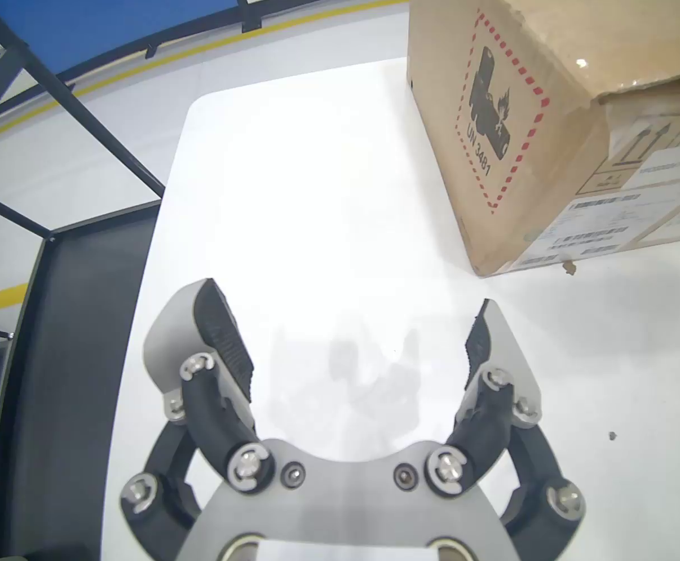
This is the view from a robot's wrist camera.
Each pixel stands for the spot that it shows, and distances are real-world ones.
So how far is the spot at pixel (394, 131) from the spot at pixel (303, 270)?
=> 8.1 in
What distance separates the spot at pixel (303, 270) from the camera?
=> 10.5 in
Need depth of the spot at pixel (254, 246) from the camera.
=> 11.3 in
